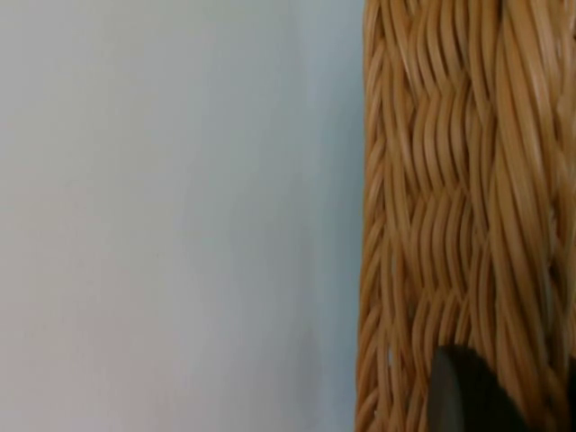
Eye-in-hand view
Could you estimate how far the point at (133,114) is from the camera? 25.3 centimetres
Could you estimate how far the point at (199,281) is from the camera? 26.8 centimetres
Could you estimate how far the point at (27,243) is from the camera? 21.5 centimetres
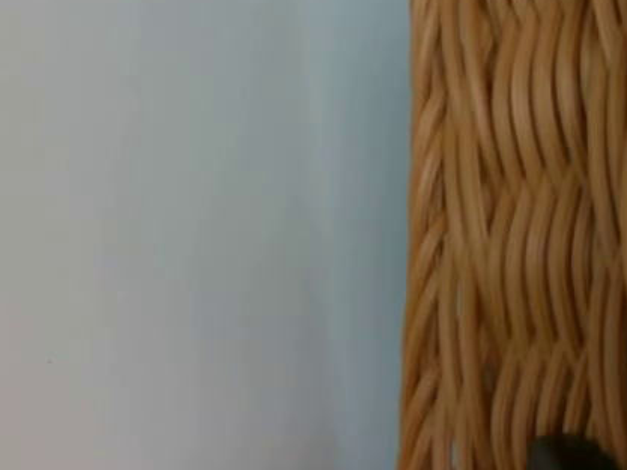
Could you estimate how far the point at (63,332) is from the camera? 25.8 centimetres
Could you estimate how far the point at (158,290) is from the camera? 28.3 centimetres
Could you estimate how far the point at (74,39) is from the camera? 27.6 centimetres
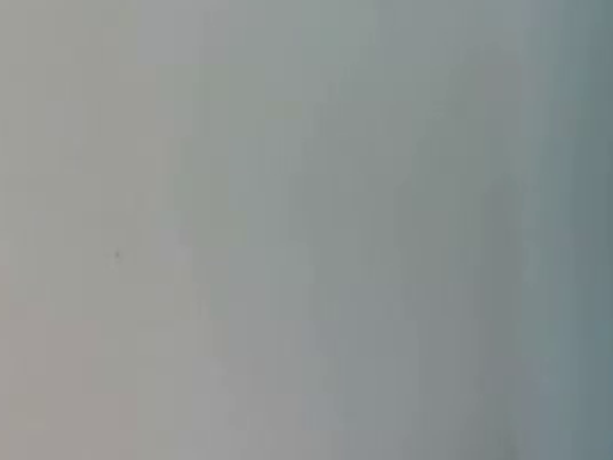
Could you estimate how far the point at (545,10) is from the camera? 33.5 centimetres
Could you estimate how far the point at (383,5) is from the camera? 30.3 centimetres
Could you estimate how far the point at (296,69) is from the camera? 28.7 centimetres
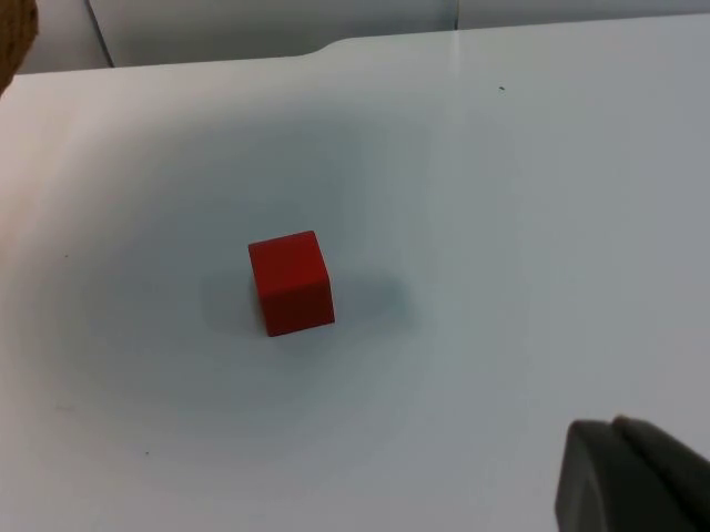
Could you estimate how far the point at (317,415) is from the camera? 44.7 centimetres
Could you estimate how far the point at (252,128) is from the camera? 66.2 centimetres
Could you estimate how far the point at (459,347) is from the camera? 47.6 centimetres
